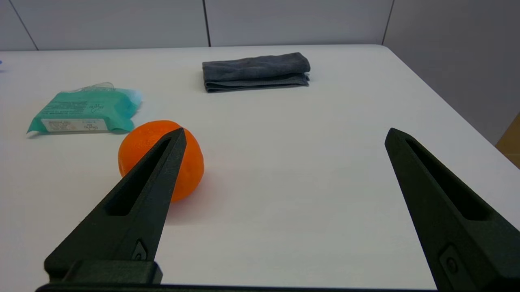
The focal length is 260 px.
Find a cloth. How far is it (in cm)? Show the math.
Pixel: (266, 71)
Endpoints: (203, 75), (310, 68)
Size in the image = sqrt((310 - 203)^2 + (75 - 68)^2) = 107 px
True size ≈ 17.8 cm
Distance = focal length * true size / size in the image = 260 * 17.8 / 107 = 43.3 cm
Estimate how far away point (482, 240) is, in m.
0.070
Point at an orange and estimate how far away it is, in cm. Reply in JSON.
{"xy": [143, 137], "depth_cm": 21.6}
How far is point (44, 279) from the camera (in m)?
0.194
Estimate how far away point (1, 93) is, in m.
0.442
